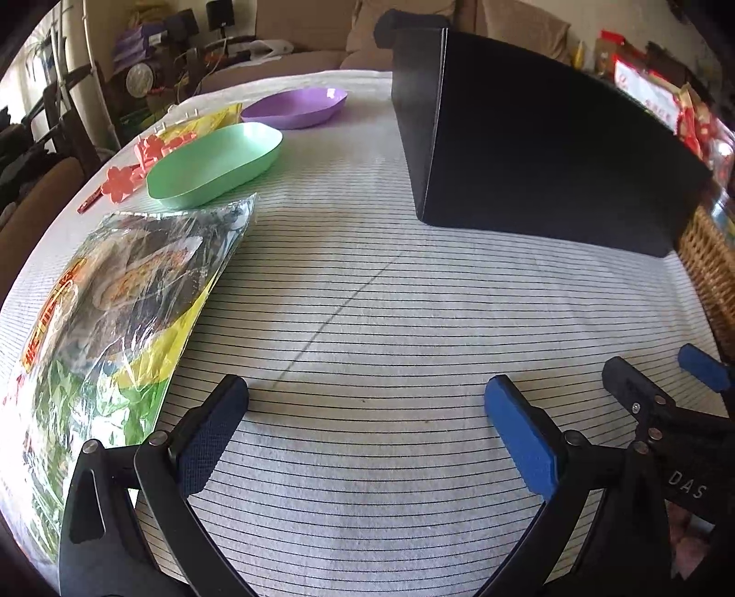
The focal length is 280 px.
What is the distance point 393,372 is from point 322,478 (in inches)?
2.10

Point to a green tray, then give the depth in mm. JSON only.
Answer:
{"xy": [216, 166], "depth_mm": 239}

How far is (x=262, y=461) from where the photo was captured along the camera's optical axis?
3.70 inches

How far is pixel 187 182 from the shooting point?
224 mm

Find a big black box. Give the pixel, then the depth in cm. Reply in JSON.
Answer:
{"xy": [542, 152], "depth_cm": 12.2}

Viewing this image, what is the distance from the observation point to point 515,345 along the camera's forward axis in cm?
12.4

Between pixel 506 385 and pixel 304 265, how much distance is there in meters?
0.12

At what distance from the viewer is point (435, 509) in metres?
0.08

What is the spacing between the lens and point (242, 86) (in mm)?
446

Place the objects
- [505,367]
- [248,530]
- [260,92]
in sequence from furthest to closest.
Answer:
[260,92] → [505,367] → [248,530]

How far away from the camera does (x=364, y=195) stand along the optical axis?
0.19m

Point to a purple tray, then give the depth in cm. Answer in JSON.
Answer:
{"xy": [294, 108], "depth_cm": 33.6}

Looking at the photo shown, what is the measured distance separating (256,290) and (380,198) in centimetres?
10.6

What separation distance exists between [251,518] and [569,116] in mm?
241

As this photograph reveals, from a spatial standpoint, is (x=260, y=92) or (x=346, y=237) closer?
(x=346, y=237)

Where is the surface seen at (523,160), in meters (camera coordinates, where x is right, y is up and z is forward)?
(0.090, 0.078, 0.129)

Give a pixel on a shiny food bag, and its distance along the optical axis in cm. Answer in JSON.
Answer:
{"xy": [120, 294], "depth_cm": 13.9}

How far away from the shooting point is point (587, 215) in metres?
0.15

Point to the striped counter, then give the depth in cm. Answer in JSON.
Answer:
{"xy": [391, 322], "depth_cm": 13.3}

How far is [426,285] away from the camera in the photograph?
146 mm

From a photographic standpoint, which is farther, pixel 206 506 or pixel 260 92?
pixel 260 92

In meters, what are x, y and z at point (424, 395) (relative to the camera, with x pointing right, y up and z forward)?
(0.025, -0.040, 0.112)
